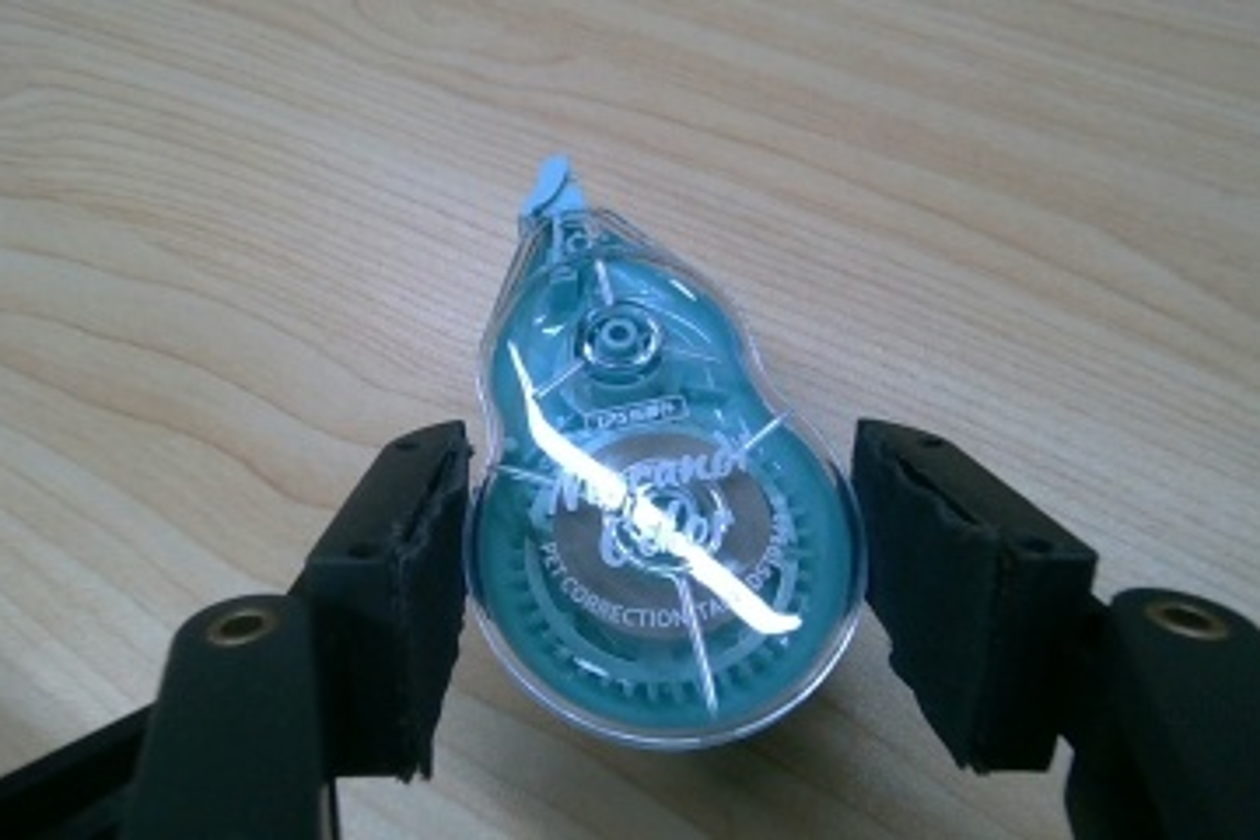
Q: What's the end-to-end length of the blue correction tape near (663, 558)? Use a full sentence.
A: The estimated length of the blue correction tape near (663, 558) is 57 mm.
